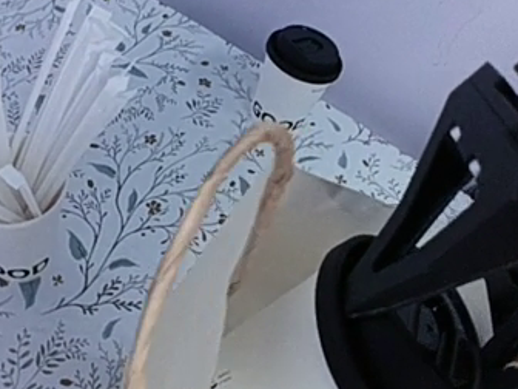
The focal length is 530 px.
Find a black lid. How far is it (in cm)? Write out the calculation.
Position in the image: (304, 53)
Opposite edges: (269, 36), (340, 71)
Size in pixels = sqrt((340 - 269)**2 + (71 - 36)**2) = 79 px
Physical size ~ 8.8 cm
Depth = focal length * physical size / size in pixels = 530 * 8.8 / 79 = 59.0 cm
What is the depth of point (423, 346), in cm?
16.3
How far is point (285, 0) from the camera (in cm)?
71.9
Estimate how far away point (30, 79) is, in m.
0.549
